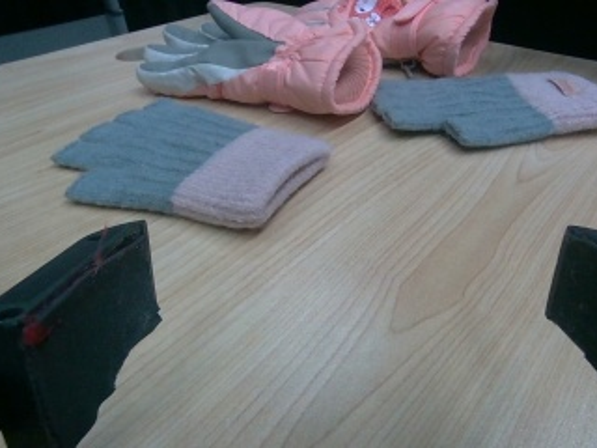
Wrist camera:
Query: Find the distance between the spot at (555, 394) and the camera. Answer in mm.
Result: 128 mm
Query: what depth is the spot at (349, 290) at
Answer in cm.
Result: 17 cm
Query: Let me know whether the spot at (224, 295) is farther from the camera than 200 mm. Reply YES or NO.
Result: NO
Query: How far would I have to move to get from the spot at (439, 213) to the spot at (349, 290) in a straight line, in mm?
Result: 69 mm
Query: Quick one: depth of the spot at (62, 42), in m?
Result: 1.26 m
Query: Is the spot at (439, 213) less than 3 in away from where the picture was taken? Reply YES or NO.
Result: NO
